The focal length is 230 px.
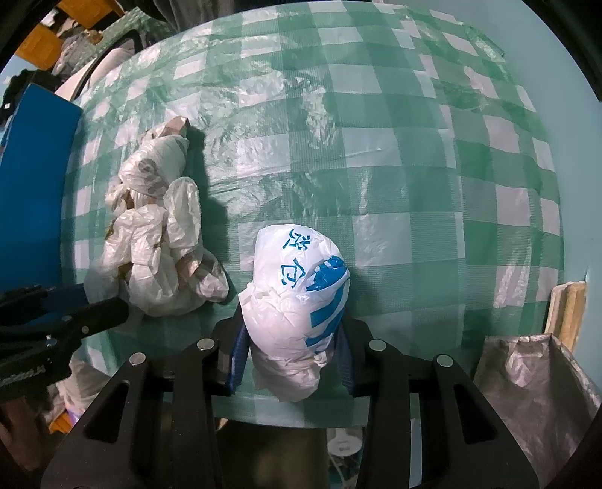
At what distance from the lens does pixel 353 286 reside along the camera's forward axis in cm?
13.3

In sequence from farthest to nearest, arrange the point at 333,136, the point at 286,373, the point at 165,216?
the point at 333,136 > the point at 165,216 > the point at 286,373

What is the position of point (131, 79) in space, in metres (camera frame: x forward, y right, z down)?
(0.171, -0.187, -0.192)

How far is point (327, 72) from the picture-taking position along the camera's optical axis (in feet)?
0.455

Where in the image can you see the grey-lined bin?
(538, 380)

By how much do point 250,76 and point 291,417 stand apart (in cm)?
26.2

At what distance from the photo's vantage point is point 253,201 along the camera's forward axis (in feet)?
0.474

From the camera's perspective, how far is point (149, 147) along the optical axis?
11.7 cm

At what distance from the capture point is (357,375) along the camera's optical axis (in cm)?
6.6

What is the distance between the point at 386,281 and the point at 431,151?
0.093m

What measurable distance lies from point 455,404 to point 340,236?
0.353ft

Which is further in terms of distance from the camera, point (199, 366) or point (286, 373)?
point (286, 373)

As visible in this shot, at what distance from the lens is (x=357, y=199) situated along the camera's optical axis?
13.4 cm

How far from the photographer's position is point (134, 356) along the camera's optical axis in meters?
0.064

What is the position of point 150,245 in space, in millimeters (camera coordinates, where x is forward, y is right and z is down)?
(112, -78, 1)

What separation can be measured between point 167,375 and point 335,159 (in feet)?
0.467

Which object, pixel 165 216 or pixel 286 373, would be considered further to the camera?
pixel 165 216

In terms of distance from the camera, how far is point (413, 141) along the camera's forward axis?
0.422ft
